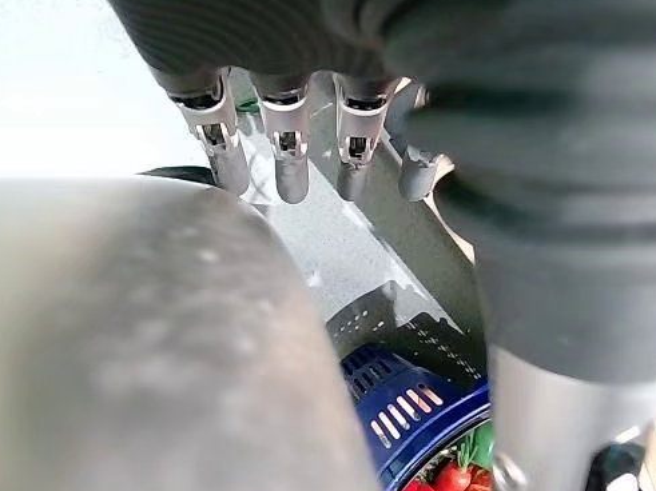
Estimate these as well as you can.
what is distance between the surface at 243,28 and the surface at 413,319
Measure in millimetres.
758 millimetres

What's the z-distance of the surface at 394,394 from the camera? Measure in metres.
Its depth is about 0.500 metres.

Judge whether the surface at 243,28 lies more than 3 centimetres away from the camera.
Yes

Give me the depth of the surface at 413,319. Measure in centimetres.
Estimated at 78.2 centimetres.

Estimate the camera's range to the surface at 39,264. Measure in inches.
Roughly 5.5 inches.

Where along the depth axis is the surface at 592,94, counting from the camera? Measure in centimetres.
Roughly 3.6 centimetres.

